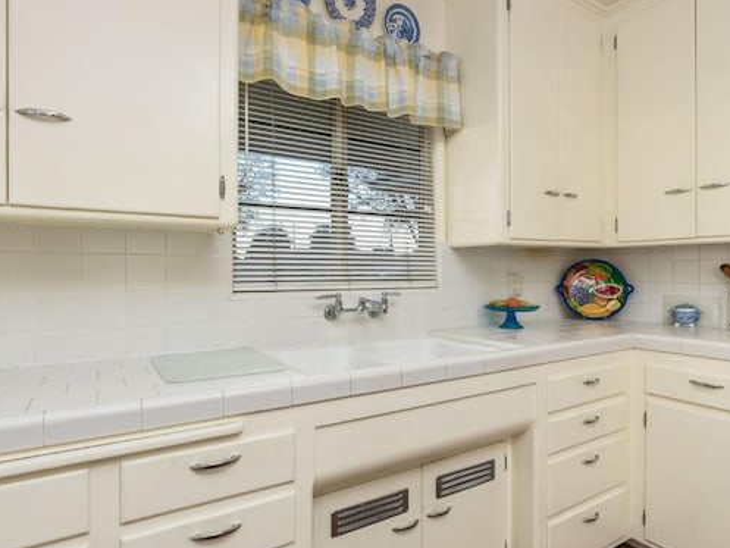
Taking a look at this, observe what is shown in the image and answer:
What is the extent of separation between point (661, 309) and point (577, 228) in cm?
69

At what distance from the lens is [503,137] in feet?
6.39

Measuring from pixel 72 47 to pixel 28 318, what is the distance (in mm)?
784

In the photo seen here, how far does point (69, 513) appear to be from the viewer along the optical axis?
0.93 m

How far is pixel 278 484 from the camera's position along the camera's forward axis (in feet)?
3.77

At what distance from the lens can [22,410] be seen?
949 millimetres

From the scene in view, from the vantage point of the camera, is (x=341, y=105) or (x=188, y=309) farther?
(x=341, y=105)

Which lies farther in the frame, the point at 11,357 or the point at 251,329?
the point at 251,329

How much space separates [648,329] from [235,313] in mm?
1846

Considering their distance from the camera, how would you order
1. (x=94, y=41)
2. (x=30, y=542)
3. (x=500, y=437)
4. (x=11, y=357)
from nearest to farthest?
(x=30, y=542) < (x=94, y=41) < (x=11, y=357) < (x=500, y=437)

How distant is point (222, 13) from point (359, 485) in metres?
1.43

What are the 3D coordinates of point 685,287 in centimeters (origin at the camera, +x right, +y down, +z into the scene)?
(162, 7, 231)

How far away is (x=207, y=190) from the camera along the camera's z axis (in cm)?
130

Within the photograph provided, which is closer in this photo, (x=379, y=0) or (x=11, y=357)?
(x=11, y=357)

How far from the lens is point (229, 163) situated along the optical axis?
52.6 inches

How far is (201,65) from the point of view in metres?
1.28

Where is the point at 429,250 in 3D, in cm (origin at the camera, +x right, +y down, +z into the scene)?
(31, -11, 219)

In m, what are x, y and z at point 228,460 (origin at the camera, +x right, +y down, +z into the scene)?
(-0.31, 0.43, 1.07)

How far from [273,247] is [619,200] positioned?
1726mm

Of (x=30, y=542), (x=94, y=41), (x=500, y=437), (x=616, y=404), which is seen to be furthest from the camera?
(x=616, y=404)

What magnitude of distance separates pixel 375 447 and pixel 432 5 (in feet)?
6.51

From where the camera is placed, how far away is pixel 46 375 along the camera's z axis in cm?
128

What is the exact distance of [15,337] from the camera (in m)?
1.37
